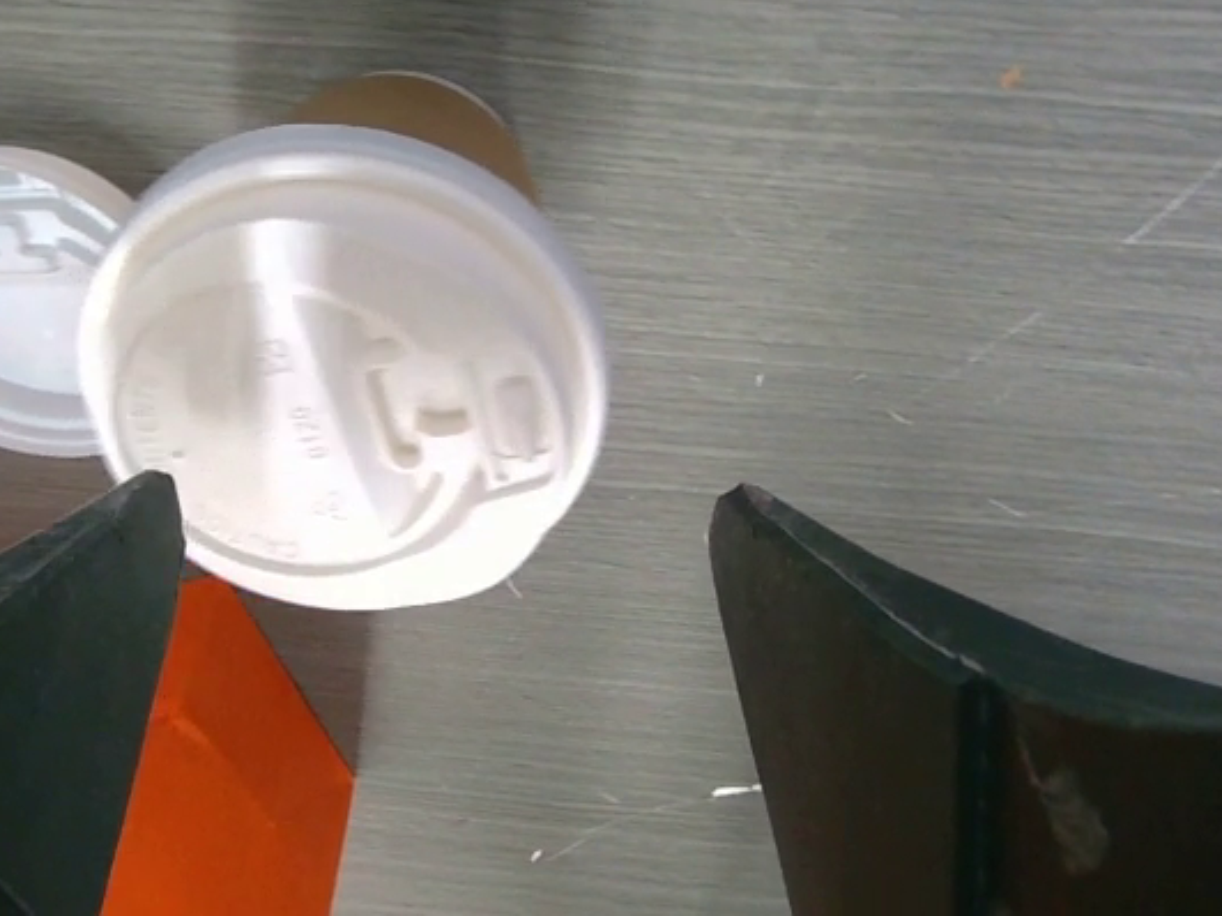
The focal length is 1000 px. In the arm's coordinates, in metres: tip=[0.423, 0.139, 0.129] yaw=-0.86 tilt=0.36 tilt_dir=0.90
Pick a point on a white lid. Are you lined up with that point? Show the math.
White lid: pixel (344, 350)
Where the gripper would land: (448, 469)
Offset right in the picture: about -0.014 m
Offset up in the picture: about 0.020 m
Picture right, in the arm's axes = (cos(yaw), sin(yaw)) = (cos(-0.86), sin(-0.86)) = (0.652, -0.758)
Picture up, in the arm's axes = (-sin(yaw), cos(yaw)) = (0.758, 0.652)
Move = offset right * picture right + offset up * picture up = -0.014 * (0.652, -0.758) + 0.020 * (0.758, 0.652) = (0.006, 0.024) m
Goal = tip + move = (0.423, 0.139) + (0.006, 0.024) = (0.429, 0.163) m
Distance to move = sqrt(0.006^2 + 0.024^2) = 0.025 m
Lined up (within 0.02 m)? 0.025 >= 0.02, so no
